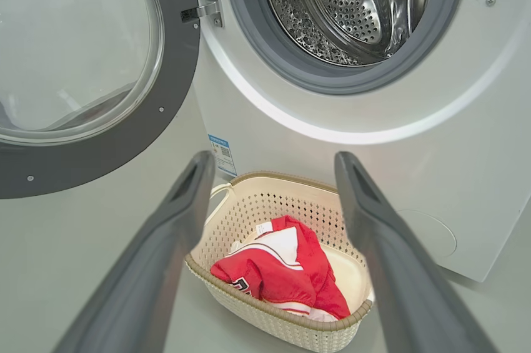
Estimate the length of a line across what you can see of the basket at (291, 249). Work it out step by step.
Physical size ~ 23.5 cm
Endpoints: (260, 329), (318, 182)
Apparent size = sqrt((318 - 260)**2 + (329 - 182)**2) = 158 px
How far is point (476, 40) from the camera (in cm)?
31.8
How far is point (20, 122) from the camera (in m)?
0.362
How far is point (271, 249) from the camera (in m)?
0.440
